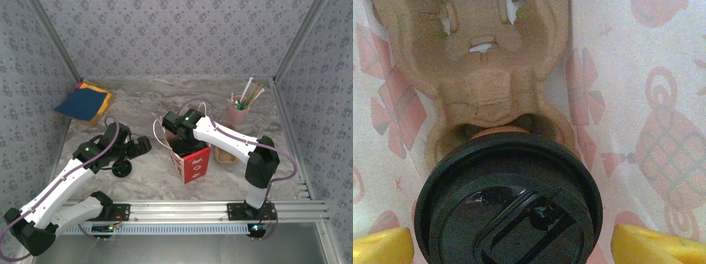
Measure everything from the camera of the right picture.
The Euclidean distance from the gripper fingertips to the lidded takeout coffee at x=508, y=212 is 0.010 metres.
